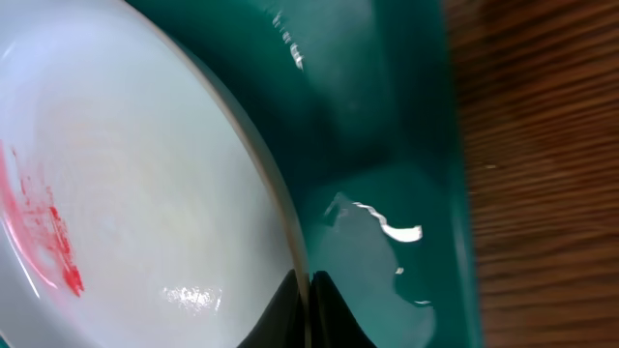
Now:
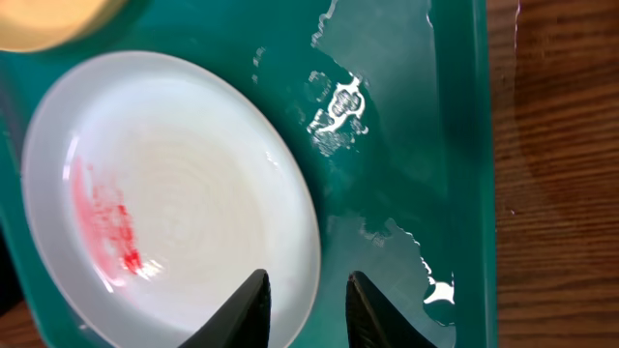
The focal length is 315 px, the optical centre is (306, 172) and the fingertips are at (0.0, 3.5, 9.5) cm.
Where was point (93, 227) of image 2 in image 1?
[25, 230]
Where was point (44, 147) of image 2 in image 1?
out of view
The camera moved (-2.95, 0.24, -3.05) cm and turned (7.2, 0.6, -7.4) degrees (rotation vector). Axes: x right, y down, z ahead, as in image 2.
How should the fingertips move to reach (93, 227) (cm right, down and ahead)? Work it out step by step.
In image 1: (25, 230)
Lens distortion: small
Corrected for the turn = (25, 230) rotated by (-7.2, -0.6, 7.4) degrees = (4, 234)
Shift in x = 4 - 93 = -89 px
Pixels from centre = 4 - 306 = -302 px
Depth = (focal length * move right - pixels from centre * move ahead) / shift = (315 * (-2.95) - (-302) * (-3.05)) / (-89) = (-929.25 - 921.1) / (-89) = -1850.35 / (-89) = 20.8 cm
Right of the camera ~ -14.3 cm
Down from the camera ~ 3.7 cm
Offset = (right, down, depth) - fingertips = (-14.3, 3.7, 20.8) - (0.0, 3.5, 9.5) = (-14.3, 0.2, 11.3) cm
Would closing now pinch that exact spot? no
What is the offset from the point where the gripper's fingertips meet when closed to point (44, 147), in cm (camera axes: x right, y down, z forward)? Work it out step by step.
In image 1: out of view, so can't triangulate
Depth by eye ~ 18.8 cm
Right of the camera ~ -15.9 cm
Down from the camera ~ -1.5 cm
Offset = (right, down, depth) - fingertips = (-15.9, -1.5, 18.8) - (0.0, 3.5, 9.5) = (-15.9, -5.0, 9.3) cm
Would closing now pinch that exact spot? no
